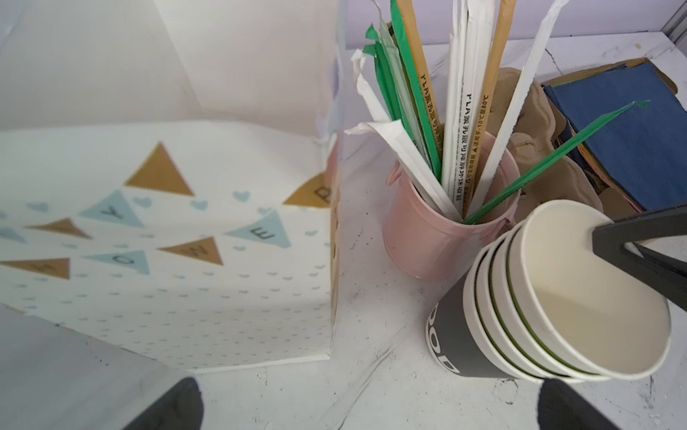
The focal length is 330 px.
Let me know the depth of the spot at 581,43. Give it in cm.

Depth: 53.7cm.

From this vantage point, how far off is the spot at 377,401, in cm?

The spot at 377,401 sits about 28.3cm away.

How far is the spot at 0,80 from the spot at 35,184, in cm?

I'd say 10.8cm.

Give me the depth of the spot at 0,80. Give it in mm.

Its depth is about 138mm.

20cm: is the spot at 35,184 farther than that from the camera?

No

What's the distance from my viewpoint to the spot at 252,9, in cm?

Around 24.7cm.

